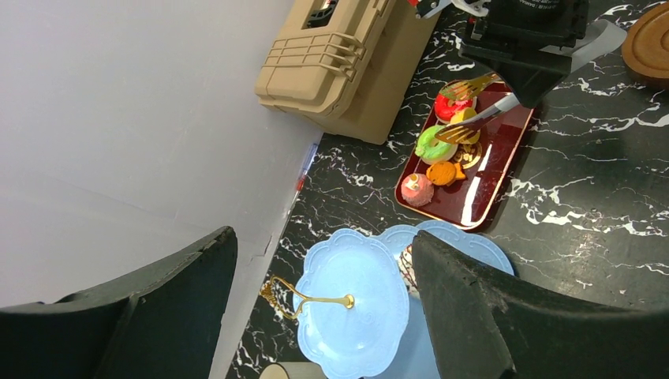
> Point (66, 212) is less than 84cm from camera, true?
Yes.
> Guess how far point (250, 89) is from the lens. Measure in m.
It's roughly 0.721m from the lens.
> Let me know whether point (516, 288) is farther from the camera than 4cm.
Yes.
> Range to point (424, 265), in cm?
Around 13.0cm.
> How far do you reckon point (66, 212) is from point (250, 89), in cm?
Somewhere around 40.4cm.
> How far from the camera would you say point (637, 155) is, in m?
The depth is 0.405m.
